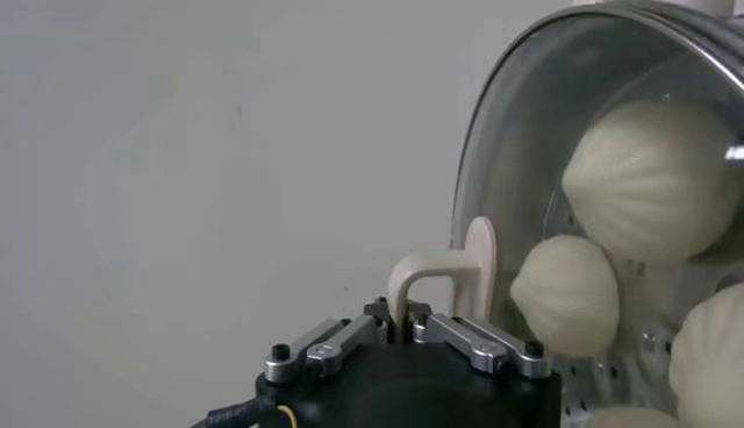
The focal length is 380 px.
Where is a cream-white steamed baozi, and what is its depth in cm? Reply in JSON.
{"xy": [564, 285], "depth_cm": 23.3}
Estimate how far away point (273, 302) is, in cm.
51.6
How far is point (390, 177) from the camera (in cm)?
49.8
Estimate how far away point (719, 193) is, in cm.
16.7
